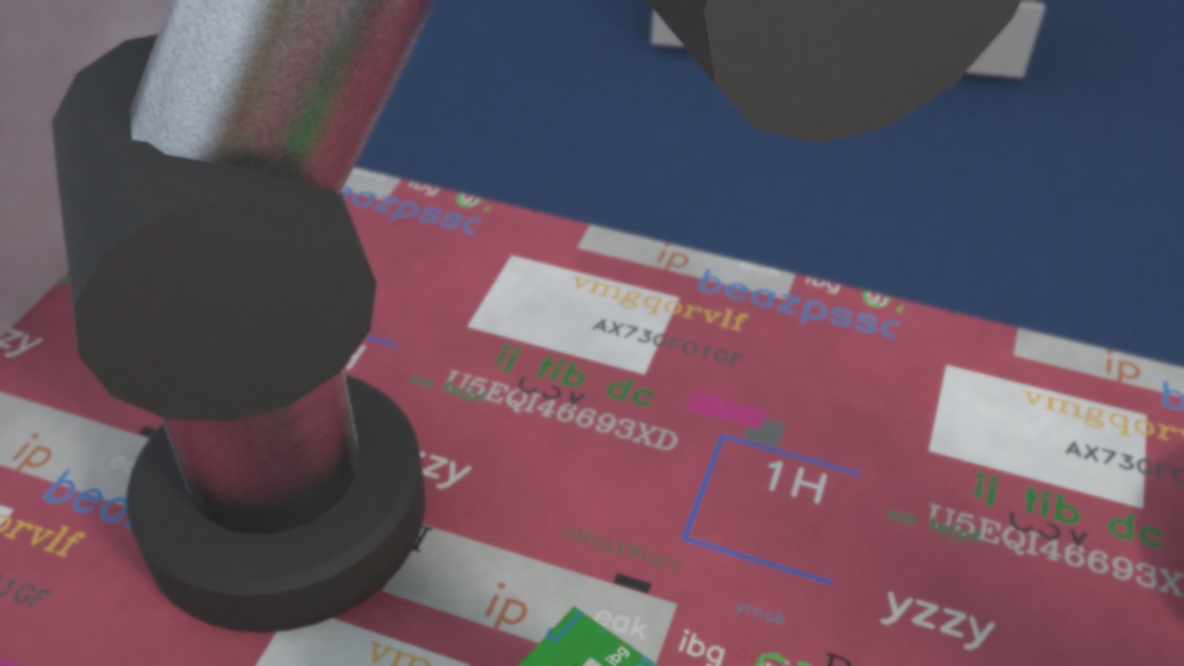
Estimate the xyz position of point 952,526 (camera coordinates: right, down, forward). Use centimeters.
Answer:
(15.7, 8.4, 52.0)

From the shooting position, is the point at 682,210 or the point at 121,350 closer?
the point at 121,350

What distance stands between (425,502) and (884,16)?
31.8cm

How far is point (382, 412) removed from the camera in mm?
516

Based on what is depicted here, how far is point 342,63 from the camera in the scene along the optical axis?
13.49 inches

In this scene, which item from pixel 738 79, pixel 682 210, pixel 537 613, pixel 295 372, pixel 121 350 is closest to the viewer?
pixel 738 79

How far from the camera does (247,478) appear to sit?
44.5 centimetres

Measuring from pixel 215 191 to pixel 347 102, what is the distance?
0.05 meters

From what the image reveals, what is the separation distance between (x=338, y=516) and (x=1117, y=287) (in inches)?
52.78

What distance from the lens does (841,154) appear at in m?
1.75

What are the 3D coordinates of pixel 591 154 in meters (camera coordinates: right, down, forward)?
(-0.001, -0.261, 1.743)

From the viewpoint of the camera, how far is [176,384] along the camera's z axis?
380 millimetres

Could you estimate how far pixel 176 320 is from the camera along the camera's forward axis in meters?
0.36

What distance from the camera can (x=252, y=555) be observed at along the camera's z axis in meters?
0.46

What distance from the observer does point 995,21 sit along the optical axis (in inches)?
11.74

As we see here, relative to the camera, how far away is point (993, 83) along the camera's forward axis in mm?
1892

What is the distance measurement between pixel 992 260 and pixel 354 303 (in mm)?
1352

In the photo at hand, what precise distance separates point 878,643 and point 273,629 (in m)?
0.24

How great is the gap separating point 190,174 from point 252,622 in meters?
0.20

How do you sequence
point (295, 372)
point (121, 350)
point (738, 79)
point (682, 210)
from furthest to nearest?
point (682, 210) → point (295, 372) → point (121, 350) → point (738, 79)

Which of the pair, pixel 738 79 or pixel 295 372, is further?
pixel 295 372

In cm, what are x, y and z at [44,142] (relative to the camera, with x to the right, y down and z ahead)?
(-27.0, -9.4, 58.8)
